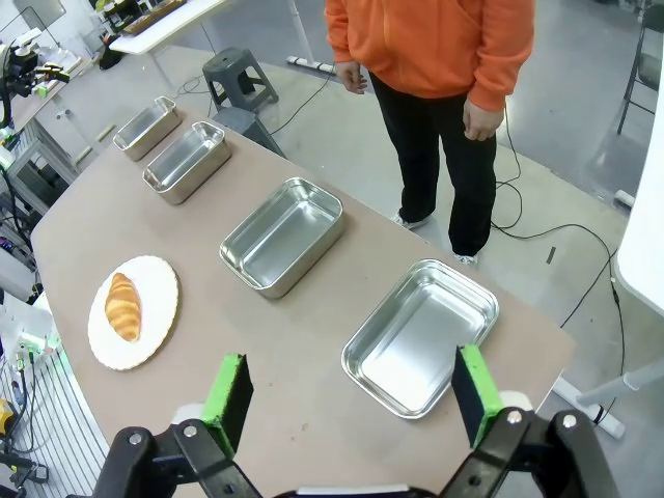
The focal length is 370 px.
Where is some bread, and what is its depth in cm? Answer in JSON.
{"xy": [122, 305], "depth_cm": 58.1}
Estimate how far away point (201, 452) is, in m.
0.085
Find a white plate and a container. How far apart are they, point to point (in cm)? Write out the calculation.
White plate: pixel (153, 277), depth ≈ 63.8 cm
Container: pixel (282, 239), depth ≈ 61.8 cm
Gap across the image ≈ 25.8 cm
Depth gap = 63.8 - 61.8 = 2.0 cm
Straight-line distance = √(gap across the image² + depth gap²) = √(25.8² + 2.0²) = 25.9 cm
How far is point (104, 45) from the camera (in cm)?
364.4
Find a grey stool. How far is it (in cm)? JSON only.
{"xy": [226, 67], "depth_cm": 190.8}
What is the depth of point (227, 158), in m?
0.753
